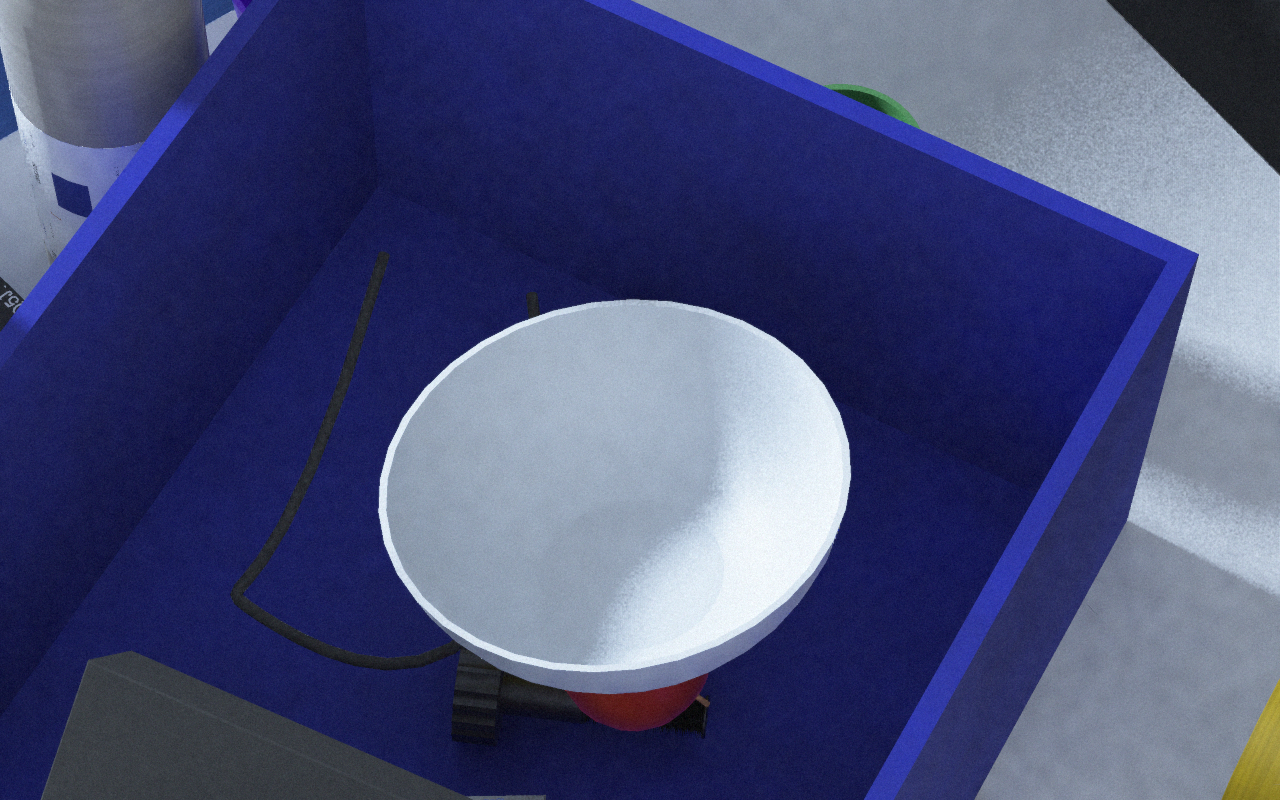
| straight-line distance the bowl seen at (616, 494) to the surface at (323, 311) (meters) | 0.26 |
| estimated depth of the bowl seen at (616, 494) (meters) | 1.49 |
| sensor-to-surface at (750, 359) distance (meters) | 1.46 |
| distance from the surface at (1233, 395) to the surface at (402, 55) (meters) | 0.42 |
